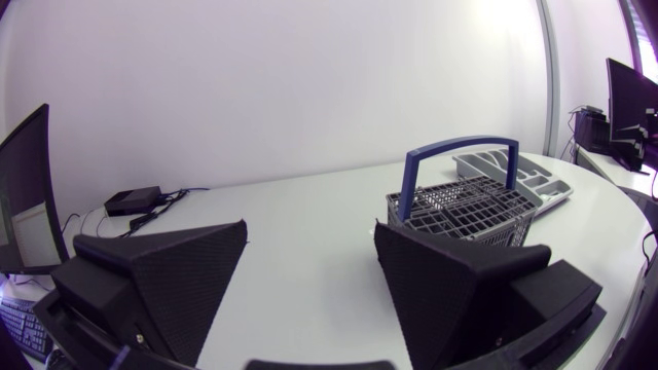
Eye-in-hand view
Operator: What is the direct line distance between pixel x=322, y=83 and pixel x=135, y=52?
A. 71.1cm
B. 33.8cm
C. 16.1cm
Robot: A
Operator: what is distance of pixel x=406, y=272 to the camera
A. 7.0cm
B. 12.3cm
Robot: A
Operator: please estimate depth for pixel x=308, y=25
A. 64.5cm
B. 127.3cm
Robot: A
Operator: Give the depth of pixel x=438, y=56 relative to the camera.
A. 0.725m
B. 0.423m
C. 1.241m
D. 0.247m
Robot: A
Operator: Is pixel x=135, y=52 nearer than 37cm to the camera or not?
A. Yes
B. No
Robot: B
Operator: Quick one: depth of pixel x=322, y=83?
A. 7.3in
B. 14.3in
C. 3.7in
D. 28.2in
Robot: D
